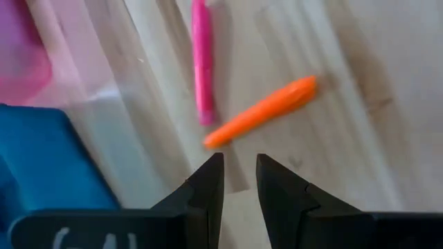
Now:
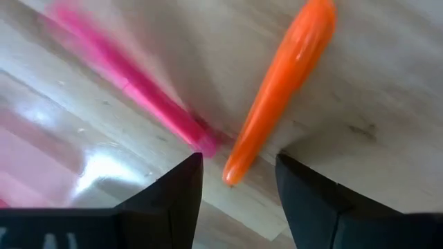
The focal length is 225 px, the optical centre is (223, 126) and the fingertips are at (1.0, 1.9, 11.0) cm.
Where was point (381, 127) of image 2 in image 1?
[305, 166]
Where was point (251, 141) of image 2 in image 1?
[233, 129]
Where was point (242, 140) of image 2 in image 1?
[228, 125]
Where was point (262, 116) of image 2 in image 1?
[248, 120]
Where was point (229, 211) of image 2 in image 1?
[192, 163]
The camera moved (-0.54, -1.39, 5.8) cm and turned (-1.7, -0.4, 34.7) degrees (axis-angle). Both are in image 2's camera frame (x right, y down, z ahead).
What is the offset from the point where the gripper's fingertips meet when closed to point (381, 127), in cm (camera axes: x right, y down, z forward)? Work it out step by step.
Same point in image 1: (305, 166)
Lens distortion: small
Without the rotation = (305, 166) rotated by (1.7, 0.4, -34.7) degrees = (313, 105)
Parallax in x = 313 − 381 = -68 px
Pixels from centre = 313 − 223 = 90 px
Depth = (focal length × move right − pixels from centre × move ahead) / parallax = (225 × (-0.54) − 90 × 5.8) / (-68) = (-121.5 − 522) / (-68) = -643.5 / (-68) = 9.5 cm
Right of the camera = (x − centre x) × depth / focal length = (381 − 223) × 9.5 / 225 = 6.7 cm
Down from the camera = (y − centre y) × depth / focal length = (127 − 126) × 9.5 / 225 = 0.0 cm
From the fingertips = (right, down, depth) − fingertips = (6.7, 0.0, 9.5) − (1.0, 1.9, 11.0) = (5.7, -1.9, -1.5) cm
Is that point where the fingertips would close? no
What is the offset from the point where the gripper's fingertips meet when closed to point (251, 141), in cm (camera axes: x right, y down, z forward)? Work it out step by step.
Same point in image 1: (233, 129)
Lens distortion: small
Without the rotation = (233, 129) rotated by (1.7, 0.4, -34.7) degrees = (232, 116)
Parallax in y = 116 − 141 = -25 px
Pixels from centre = 116 − 126 = -10 px
Depth = (focal length × move down − pixels from centre × move ahead) / parallax = (225 × (-1.39) − (-10) × 5.8) / (-25) = (-312.75 − (-58)) / (-25) = -254.75 / (-25) = 10.2 cm
Right of the camera = (x − centre x) × depth / focal length = (251 − 223) × 10.2 / 225 = 1.3 cm
Down from the camera = (y − centre y) × depth / focal length = (141 − 126) × 10.2 / 225 = 0.7 cm
From the fingertips = (right, down, depth) − fingertips = (1.3, 0.7, 10.2) − (1.0, 1.9, 11.0) = (0.3, -1.2, -0.8) cm
Is that point where the fingertips would close? maybe
